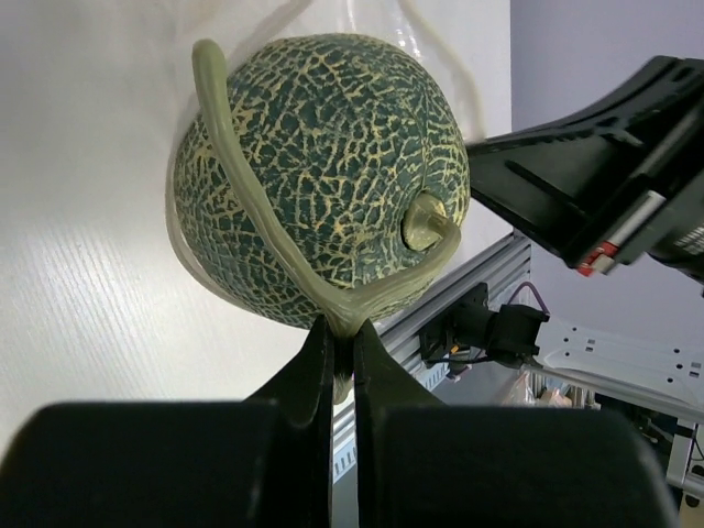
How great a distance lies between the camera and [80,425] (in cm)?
3.2

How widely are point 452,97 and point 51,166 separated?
506mm

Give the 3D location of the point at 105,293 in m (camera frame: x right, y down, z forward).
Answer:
(-0.182, 0.018, 0.311)

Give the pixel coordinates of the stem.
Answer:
(344,319)

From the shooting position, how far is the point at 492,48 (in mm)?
669

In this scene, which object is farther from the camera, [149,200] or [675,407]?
[675,407]

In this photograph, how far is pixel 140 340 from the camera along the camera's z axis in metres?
0.335

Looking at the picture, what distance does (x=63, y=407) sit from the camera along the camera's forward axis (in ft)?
0.107

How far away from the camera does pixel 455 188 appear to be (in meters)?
0.174

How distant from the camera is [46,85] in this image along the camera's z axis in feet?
0.880

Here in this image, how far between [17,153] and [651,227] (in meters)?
0.356

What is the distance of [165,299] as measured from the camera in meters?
0.345

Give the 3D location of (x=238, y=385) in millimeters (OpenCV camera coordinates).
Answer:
(-111, 113, 411)

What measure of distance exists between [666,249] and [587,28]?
65.4cm

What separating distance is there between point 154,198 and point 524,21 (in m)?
0.730

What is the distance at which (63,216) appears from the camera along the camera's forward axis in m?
0.285

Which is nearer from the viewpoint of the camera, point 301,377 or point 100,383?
point 301,377

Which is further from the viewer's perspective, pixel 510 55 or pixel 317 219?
pixel 510 55
